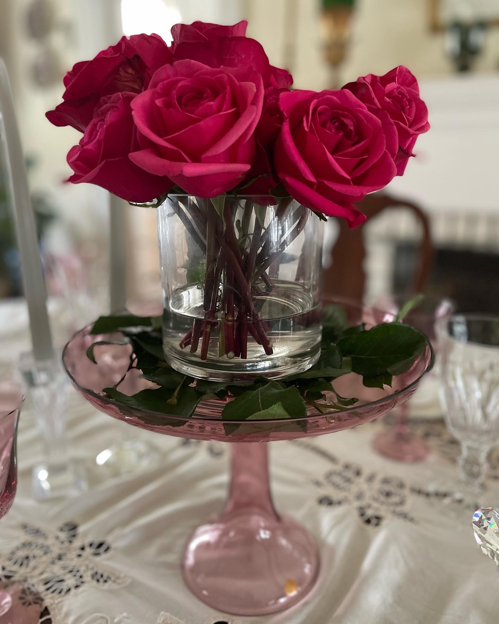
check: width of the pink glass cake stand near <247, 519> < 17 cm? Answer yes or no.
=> no
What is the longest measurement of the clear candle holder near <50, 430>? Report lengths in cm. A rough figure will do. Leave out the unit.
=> 13
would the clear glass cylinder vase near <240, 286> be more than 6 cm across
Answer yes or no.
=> yes
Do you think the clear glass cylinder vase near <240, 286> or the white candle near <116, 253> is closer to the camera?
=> clear glass cylinder vase
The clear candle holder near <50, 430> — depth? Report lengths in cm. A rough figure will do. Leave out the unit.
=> 73
